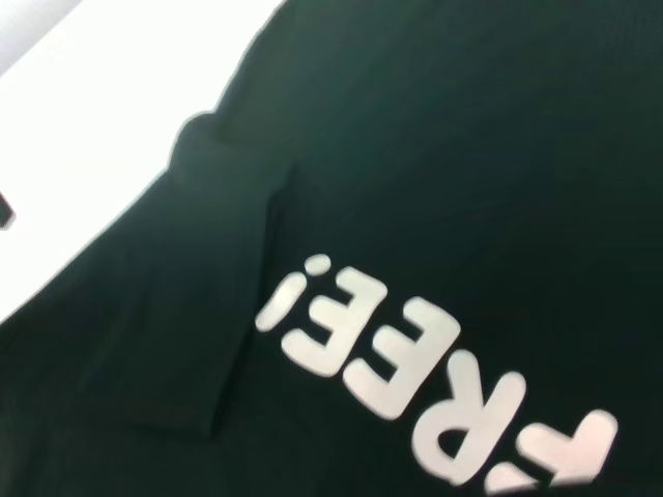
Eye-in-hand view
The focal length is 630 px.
Looking at this photo, is pixel <447, 273> or pixel <398, 103> farther from where the picture was taken? Pixel <398, 103>.
Looking at this photo, is the sleeve at <198, 300> or the lettering at <414, 361> farther from where the picture was taken? The sleeve.
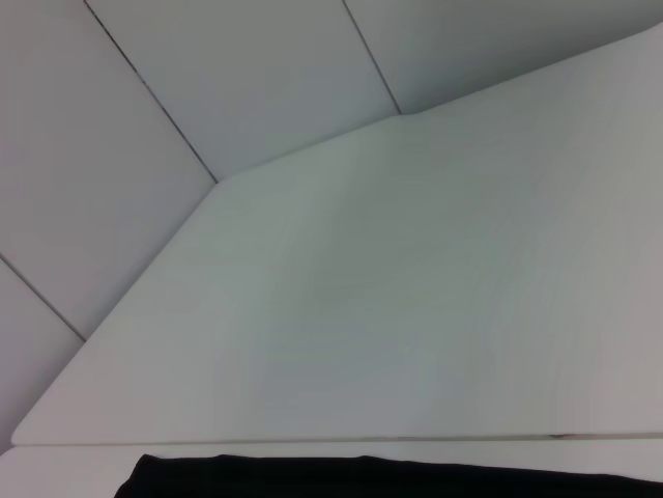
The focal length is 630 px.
Looking at this photo, is pixel <561, 433> or pixel <249, 61> farther from where the picture was taken? Pixel <249, 61>.
Looking at this photo, is the shirt at <394, 480> or pixel <556, 180> farther from where the picture was taken? Pixel <556, 180>.
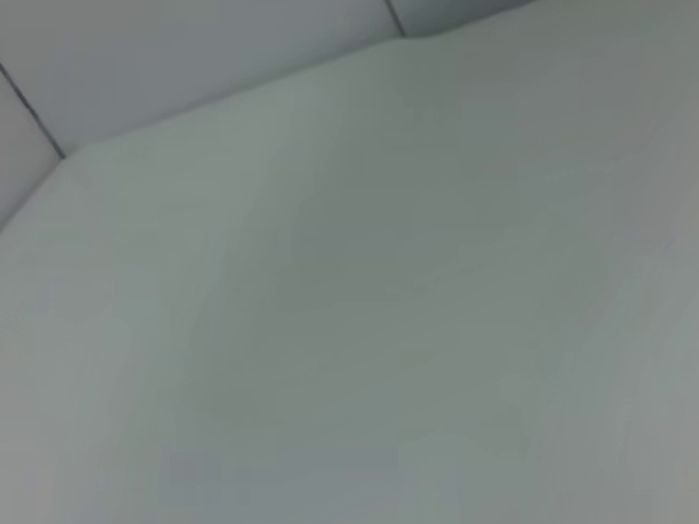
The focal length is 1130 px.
Looking at this photo, is pixel <211, 363> or pixel <139, 173> farther from where the picture was taken? Pixel <139, 173>.
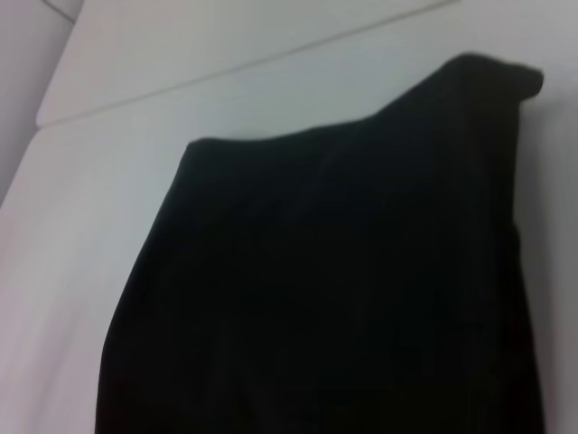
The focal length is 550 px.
Looking at this photo, is pixel <107, 198> or pixel <491, 89> farther from where the picture was taken? Pixel <107, 198>.
